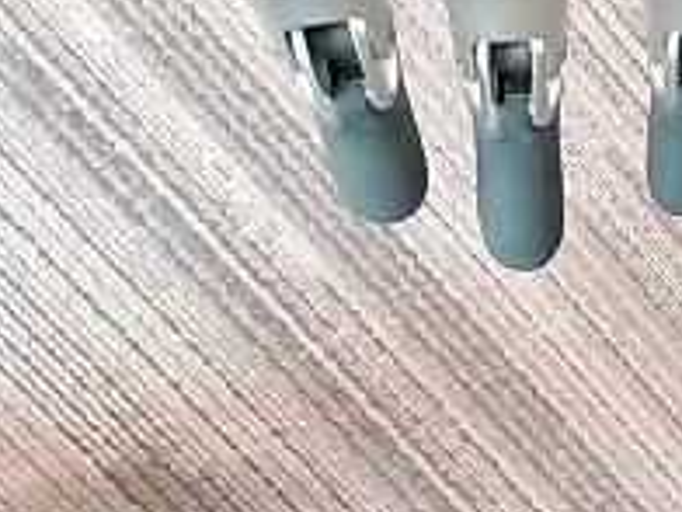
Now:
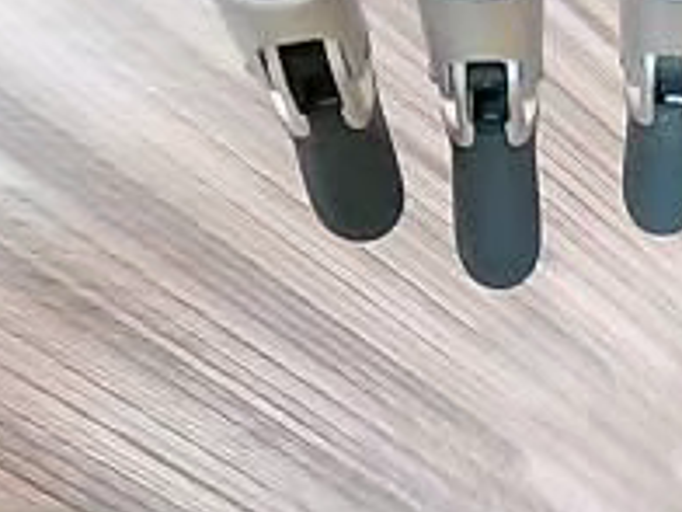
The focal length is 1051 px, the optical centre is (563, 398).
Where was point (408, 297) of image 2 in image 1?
out of view
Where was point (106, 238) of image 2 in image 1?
[410, 357]
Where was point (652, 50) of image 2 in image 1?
moved
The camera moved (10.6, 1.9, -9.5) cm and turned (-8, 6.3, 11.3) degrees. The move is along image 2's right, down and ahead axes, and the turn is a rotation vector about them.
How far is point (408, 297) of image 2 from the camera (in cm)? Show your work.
Same point in image 1: out of view, so can't triangulate
Depth ≈ 60.5 cm
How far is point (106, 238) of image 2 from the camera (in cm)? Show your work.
Same point in image 1: (410, 357)
Lens distortion: small
Without the rotation = (410, 357) rotated by (8, -6.3, -11.3) degrees = (267, 250)
Shift in x = 267 - 106 = 161 px
Pixels from centre = 267 - 563 = -296 px
Depth = (focal length * move right - pixels from centre * move ahead) / shift = (1051 * 10.6 - (-296) * (-9.5)) / 161 = (11140.6 - 2812) / 161 = 8328.6 / 161 = 51.7 cm
